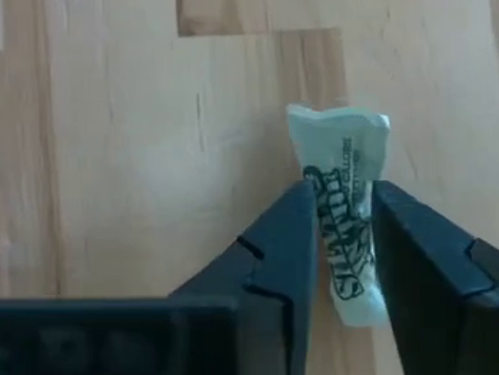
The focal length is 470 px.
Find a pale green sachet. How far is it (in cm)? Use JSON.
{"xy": [345, 215], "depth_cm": 11.0}
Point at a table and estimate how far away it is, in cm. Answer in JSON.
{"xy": [83, 158], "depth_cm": 11.5}
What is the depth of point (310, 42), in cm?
12.5
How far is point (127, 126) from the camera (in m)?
0.12
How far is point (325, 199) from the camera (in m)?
0.11
